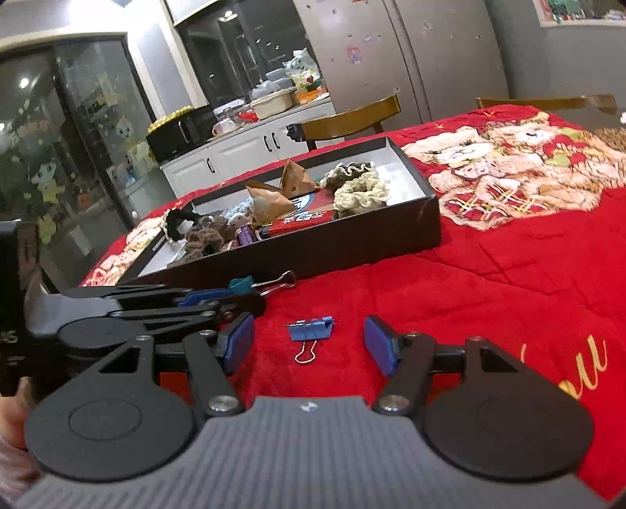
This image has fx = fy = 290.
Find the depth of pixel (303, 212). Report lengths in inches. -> 13.0in
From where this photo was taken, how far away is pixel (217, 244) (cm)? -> 28.5cm
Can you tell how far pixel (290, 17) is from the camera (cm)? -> 166.3cm
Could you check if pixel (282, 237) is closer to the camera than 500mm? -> yes
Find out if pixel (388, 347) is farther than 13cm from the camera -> no
